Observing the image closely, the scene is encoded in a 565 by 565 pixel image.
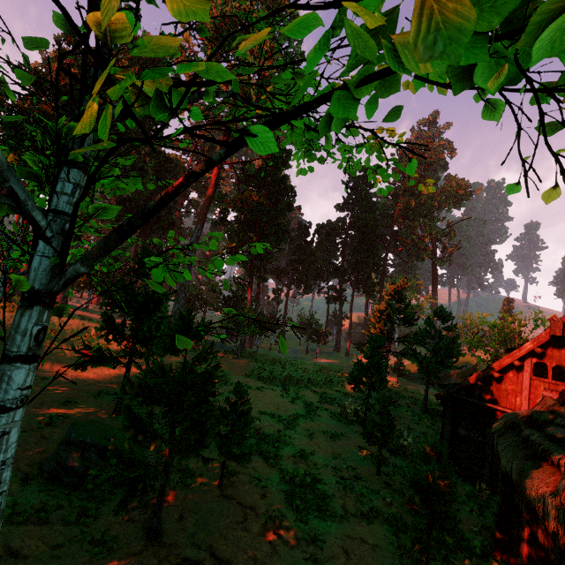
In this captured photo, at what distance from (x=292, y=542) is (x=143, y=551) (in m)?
4.15

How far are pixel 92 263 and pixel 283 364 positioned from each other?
29.4 meters

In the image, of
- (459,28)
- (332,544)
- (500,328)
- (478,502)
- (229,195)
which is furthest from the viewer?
(229,195)

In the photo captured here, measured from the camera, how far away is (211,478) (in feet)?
35.3

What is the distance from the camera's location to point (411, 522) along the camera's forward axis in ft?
33.2

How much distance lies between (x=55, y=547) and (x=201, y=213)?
33.3 metres

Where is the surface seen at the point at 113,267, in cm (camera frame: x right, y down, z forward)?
(-770, -70, 1287)

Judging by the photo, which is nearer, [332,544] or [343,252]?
[332,544]

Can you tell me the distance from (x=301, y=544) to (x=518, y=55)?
11512 mm

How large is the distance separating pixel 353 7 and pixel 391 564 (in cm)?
1197

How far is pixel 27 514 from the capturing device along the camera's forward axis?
759 centimetres

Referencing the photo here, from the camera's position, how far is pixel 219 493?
32.8 feet

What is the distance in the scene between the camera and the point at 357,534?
9172mm

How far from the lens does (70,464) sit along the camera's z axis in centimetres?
923

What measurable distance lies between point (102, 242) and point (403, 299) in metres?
30.9

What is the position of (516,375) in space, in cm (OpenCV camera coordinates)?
(1075, 427, 1296)

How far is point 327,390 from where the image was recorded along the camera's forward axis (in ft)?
87.1

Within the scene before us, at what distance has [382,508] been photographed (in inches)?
420

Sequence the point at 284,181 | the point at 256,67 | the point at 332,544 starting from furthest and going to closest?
the point at 284,181 > the point at 332,544 > the point at 256,67

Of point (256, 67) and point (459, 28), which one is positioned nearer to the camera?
point (459, 28)

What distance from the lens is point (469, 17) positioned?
3.47 feet

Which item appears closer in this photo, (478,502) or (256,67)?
(256,67)

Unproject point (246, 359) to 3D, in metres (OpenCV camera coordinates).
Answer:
(-3.79, 8.19, 29.97)
